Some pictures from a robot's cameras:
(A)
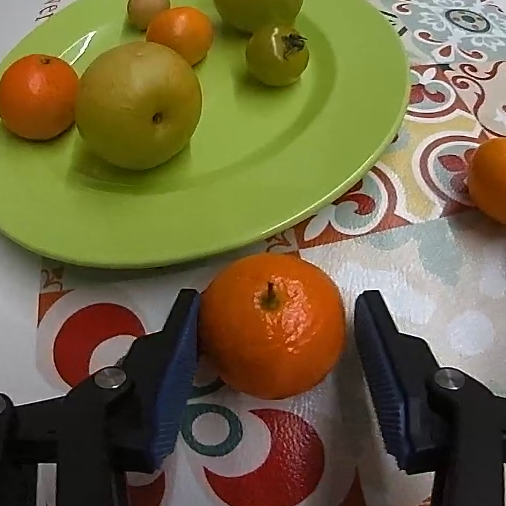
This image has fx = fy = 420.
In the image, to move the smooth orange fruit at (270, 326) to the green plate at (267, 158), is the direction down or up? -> up
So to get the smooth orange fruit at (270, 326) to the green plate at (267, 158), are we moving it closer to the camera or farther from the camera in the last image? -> farther
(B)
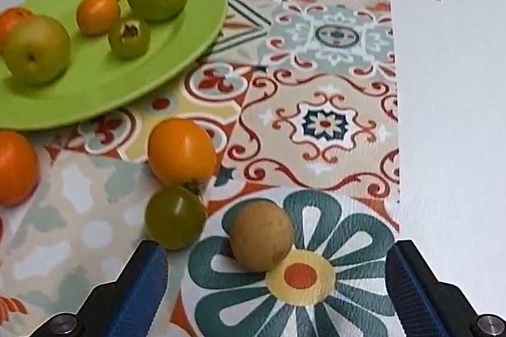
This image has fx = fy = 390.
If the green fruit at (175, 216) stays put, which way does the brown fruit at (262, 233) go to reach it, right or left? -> left
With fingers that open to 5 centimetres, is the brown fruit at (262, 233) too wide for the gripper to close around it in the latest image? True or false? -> false
